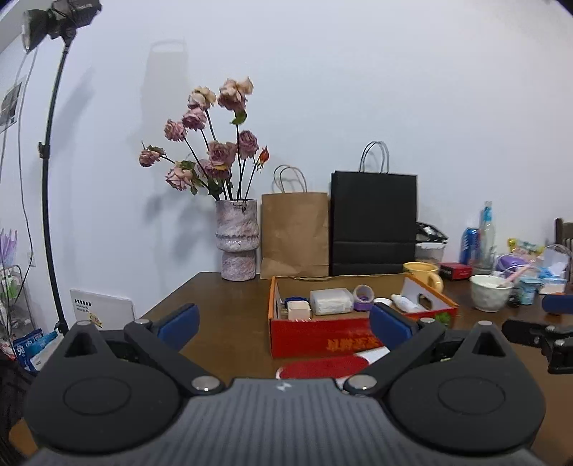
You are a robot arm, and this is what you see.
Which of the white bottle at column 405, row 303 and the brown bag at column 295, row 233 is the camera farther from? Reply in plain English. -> Out of the white bottle at column 405, row 303 and the brown bag at column 295, row 233, the one further from the camera is the brown bag.
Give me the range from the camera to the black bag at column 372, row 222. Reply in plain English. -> The depth at the black bag at column 372, row 222 is 728 mm.
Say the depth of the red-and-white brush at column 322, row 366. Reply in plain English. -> The red-and-white brush at column 322, row 366 sits 325 mm from the camera.
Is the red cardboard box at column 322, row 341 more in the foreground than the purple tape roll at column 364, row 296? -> yep
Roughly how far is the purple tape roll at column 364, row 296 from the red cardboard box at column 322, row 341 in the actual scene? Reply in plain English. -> The 3D distance between the purple tape roll at column 364, row 296 and the red cardboard box at column 322, row 341 comes to 220 mm.
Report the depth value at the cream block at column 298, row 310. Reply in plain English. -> The cream block at column 298, row 310 is at a depth of 510 mm.
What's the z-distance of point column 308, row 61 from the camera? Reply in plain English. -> Seen from the camera, point column 308, row 61 lies at a depth of 765 mm.
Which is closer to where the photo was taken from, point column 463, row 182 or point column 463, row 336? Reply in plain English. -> Of point column 463, row 182 and point column 463, row 336, the camera is closer to point column 463, row 336.
